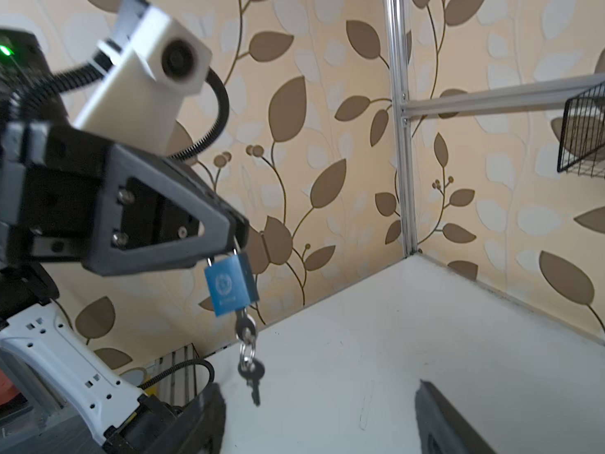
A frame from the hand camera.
**is the robot hand on the right or left of the small blue padlock in this shot?**
right

**i want the small blue padlock seen at x=231, y=284 where the silver key seen at x=245, y=330 is. how far left/right, up/down and forward/back in camera terms?**
7 mm to the right, 21 mm down and 0 mm back

